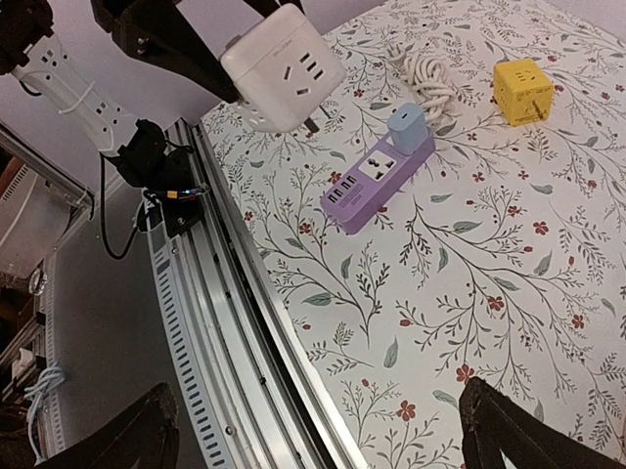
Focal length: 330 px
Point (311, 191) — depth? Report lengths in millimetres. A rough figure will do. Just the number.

429

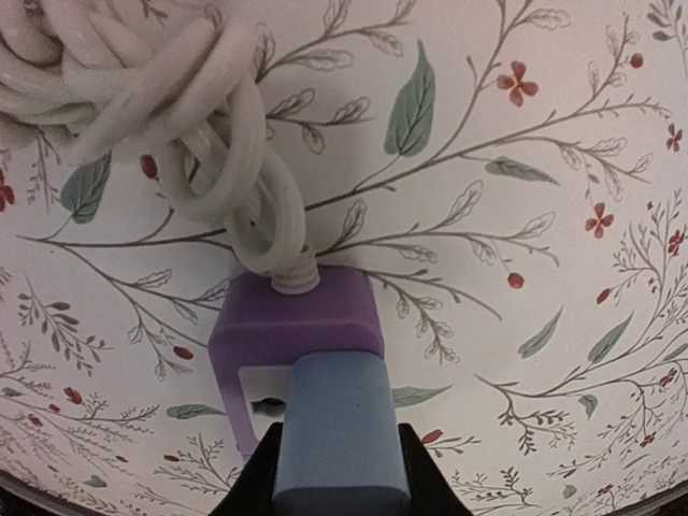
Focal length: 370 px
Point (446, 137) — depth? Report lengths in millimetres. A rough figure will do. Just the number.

104

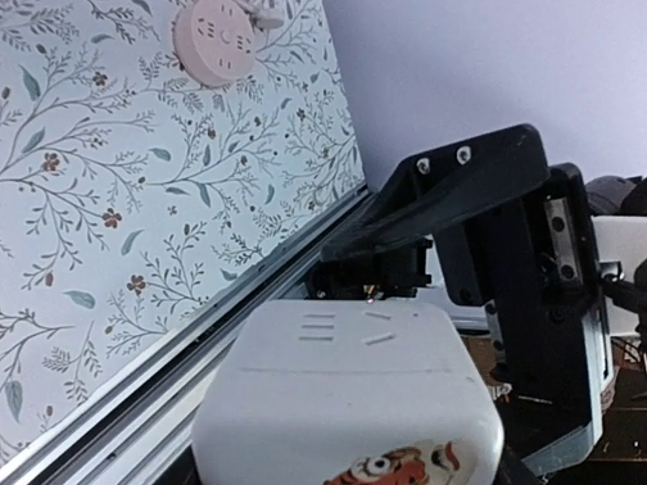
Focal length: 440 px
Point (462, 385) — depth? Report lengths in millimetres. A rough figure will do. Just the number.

72

